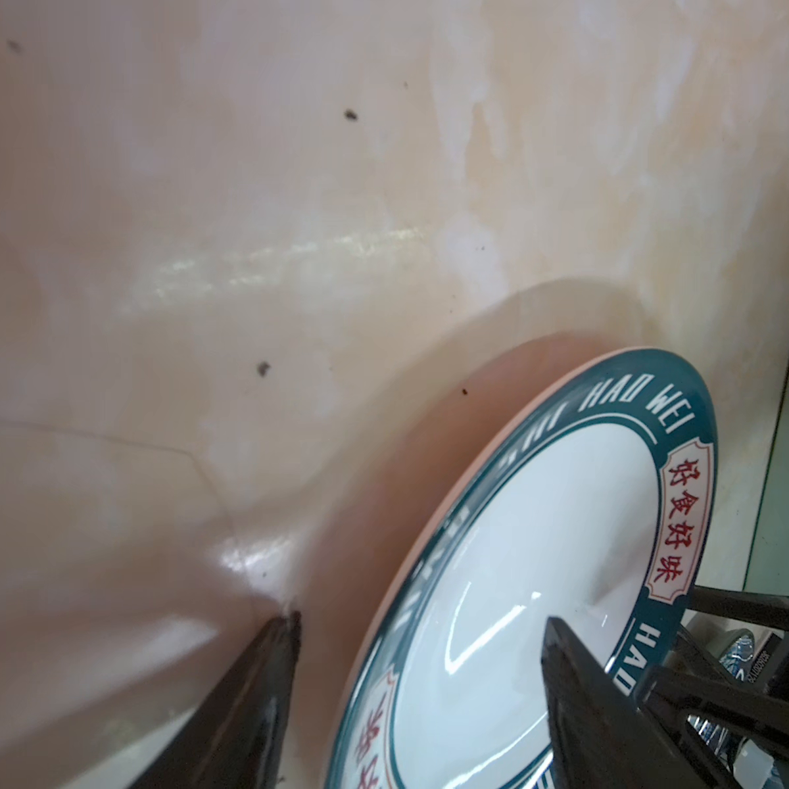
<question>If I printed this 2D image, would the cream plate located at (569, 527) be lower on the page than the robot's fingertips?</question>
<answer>no</answer>
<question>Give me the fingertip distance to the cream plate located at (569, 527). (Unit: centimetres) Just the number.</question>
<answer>7.4</answer>
